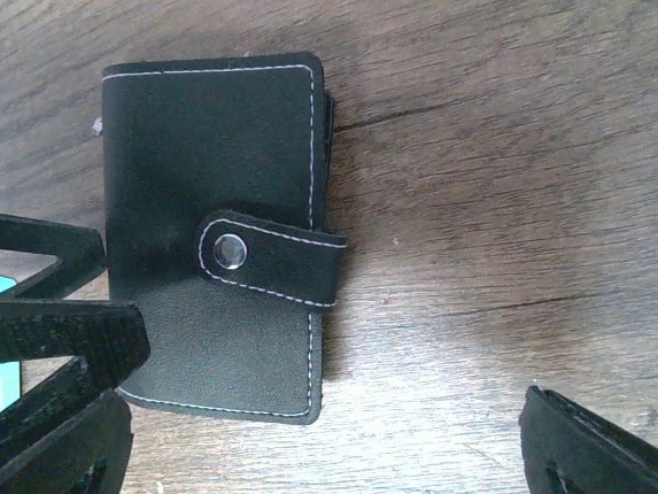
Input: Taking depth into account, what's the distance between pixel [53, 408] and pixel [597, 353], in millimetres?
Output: 133 millimetres
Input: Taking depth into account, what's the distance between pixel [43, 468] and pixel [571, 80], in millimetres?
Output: 136 millimetres
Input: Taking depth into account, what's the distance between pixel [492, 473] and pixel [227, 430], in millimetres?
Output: 90 millimetres
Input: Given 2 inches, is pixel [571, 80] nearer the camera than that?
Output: No
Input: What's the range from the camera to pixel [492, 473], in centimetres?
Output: 13.4 centimetres
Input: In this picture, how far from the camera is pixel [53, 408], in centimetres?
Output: 9.3 centimetres
